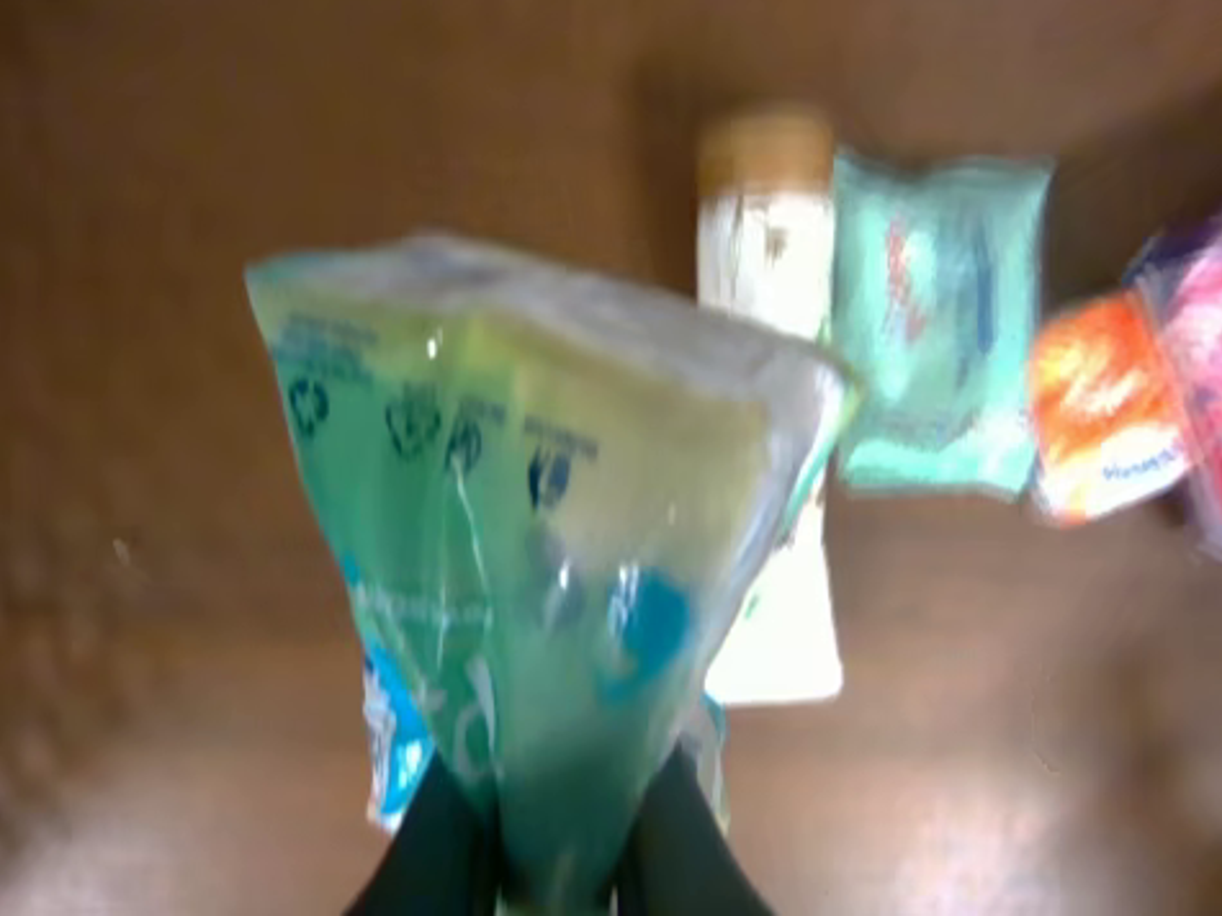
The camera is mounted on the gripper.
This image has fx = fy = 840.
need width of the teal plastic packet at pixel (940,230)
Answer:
I'd say 0.073 m.
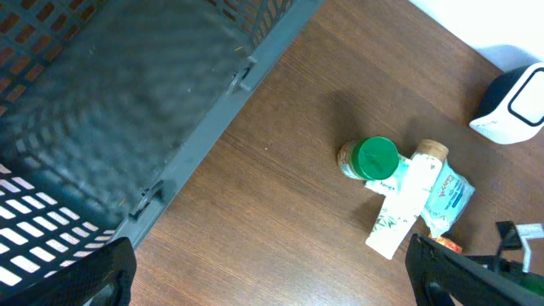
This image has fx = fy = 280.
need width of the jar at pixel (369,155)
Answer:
I'd say 0.059 m.
